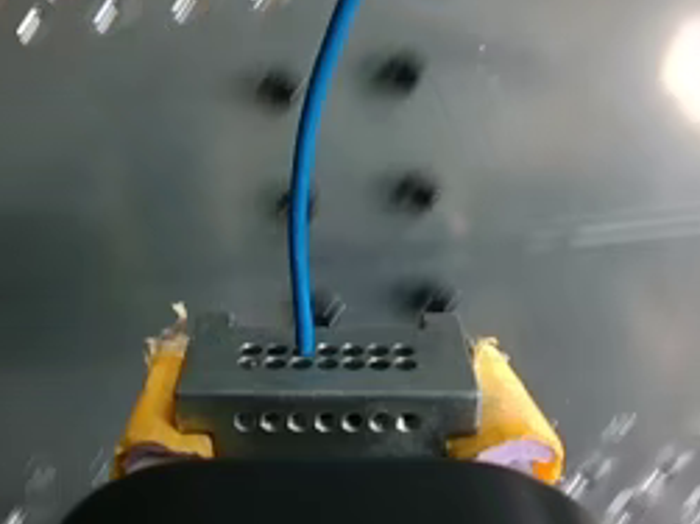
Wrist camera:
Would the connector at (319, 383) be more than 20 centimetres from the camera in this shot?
nope

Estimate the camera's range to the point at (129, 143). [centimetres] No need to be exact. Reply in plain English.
The range from the camera to the point at (129, 143) is 21 centimetres.

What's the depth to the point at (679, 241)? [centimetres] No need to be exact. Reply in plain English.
From where the picture was taken, the point at (679, 241) is about 21 centimetres away.

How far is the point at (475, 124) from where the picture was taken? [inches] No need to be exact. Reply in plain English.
The range from the camera to the point at (475, 124) is 8 inches.

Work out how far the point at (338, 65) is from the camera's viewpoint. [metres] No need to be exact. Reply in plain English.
Along the camera's viewing axis, the point at (338, 65) is 0.21 metres out.

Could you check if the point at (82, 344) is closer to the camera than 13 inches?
yep

